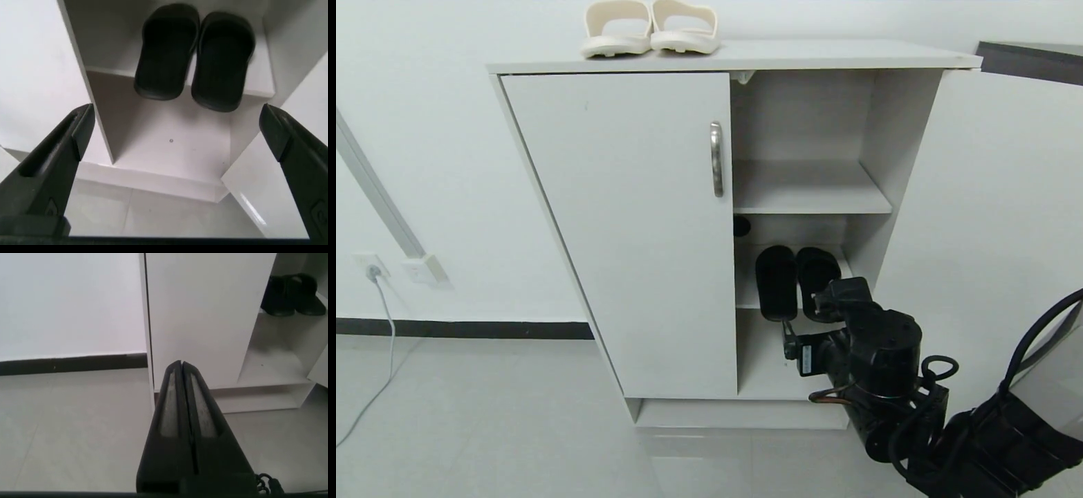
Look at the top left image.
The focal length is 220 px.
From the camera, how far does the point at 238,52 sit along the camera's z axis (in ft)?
0.985

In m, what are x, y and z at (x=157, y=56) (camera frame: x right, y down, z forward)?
(-0.009, -0.090, 0.300)

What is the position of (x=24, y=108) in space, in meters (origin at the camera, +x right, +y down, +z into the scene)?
(-0.190, -0.019, 0.301)

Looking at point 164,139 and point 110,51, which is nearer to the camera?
point 110,51

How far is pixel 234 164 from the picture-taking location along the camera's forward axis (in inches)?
14.76

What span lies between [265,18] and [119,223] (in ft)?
1.626

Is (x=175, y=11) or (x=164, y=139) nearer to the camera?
(x=175, y=11)

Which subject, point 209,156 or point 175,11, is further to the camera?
point 209,156

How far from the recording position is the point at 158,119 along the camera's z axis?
0.494 meters

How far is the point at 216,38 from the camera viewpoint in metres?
0.306

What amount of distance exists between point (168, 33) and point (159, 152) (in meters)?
0.233

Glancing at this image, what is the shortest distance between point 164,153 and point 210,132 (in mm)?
109

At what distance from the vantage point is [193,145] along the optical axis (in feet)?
1.511

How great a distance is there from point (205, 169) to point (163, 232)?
18.8 centimetres

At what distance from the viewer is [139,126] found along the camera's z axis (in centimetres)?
48.5

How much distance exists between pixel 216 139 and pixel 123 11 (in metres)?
0.302

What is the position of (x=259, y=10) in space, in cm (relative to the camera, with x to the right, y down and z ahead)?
(16.9, -19.8, 38.9)

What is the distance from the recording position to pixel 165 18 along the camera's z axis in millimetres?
305

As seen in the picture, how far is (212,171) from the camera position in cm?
43.1

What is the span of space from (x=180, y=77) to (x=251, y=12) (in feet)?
0.726

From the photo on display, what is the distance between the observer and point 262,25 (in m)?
0.377
